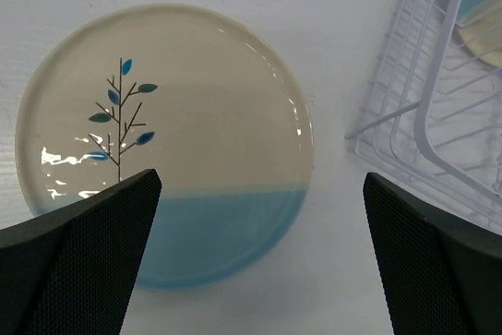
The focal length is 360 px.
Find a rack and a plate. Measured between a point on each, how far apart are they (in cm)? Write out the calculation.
Rack: pixel (423, 133), depth: about 21.9 cm
Plate: pixel (183, 142), depth: about 26.7 cm
Offset in the image plane: about 15.8 cm
Depth offset = 26.7 - 21.9 = 4.8 cm
Distance = sqrt(offset in the image plane^2 + depth offset^2) = sqrt(15.8^2 + 4.8^2) = 16.5 cm
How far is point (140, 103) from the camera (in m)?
0.260
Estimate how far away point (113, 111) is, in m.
0.252
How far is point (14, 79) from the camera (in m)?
0.235
